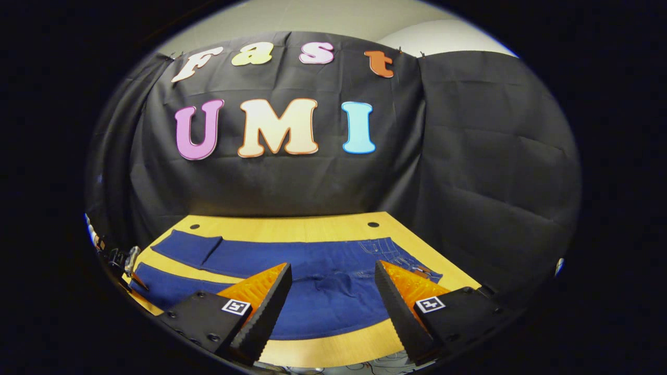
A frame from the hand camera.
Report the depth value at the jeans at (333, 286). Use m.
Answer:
Around 0.351 m
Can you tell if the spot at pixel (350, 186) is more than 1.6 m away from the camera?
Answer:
No
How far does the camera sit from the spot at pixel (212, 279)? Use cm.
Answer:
Around 29.8 cm
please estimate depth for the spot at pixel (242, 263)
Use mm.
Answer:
Around 400 mm
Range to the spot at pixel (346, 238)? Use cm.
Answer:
Around 62.3 cm
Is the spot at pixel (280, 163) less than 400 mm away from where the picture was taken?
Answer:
No
